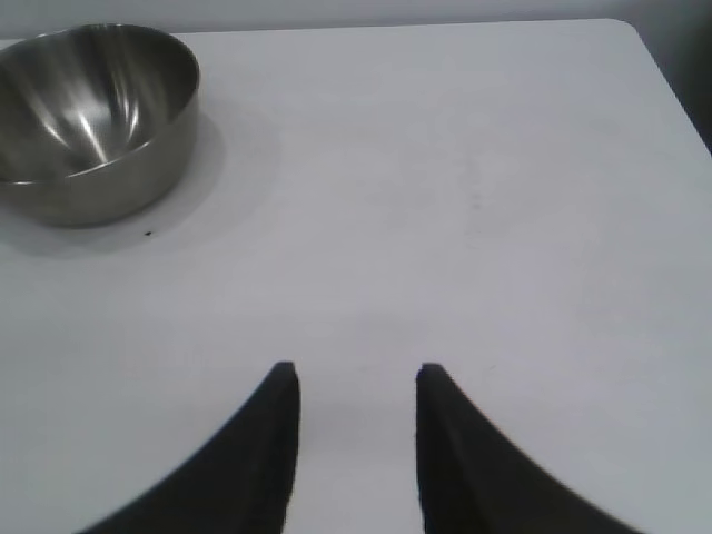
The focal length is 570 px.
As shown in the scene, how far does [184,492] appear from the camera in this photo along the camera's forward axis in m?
0.074

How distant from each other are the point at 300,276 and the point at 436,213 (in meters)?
0.122

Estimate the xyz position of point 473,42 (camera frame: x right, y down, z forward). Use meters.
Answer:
(0.123, -0.230, 0.624)

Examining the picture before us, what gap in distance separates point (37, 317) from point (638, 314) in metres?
0.418

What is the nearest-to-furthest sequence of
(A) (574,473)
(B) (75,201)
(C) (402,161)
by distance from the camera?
(A) (574,473) < (B) (75,201) < (C) (402,161)

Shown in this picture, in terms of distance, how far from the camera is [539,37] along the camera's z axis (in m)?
0.622

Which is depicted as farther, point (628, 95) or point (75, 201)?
point (628, 95)

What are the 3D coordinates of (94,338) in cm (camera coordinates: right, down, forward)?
(-18.4, 5.8, 39.8)

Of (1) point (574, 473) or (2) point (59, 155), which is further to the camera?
(2) point (59, 155)

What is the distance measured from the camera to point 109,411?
36.1cm

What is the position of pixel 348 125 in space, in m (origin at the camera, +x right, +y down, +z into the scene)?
(-0.010, -0.123, 0.542)

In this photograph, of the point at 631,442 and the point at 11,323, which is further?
the point at 11,323

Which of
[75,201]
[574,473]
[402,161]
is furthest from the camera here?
[402,161]

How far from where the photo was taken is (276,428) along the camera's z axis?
0.303ft

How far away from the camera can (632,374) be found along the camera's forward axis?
0.357m

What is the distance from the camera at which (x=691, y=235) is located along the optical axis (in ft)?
1.403

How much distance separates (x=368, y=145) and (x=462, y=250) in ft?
0.488

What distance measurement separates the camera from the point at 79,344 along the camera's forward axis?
39.5 cm

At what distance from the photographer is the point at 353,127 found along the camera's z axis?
53.9 cm

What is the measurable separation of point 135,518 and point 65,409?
343mm

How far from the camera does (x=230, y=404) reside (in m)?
0.359

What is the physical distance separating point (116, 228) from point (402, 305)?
24.4 cm

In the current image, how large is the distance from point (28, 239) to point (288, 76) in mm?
295
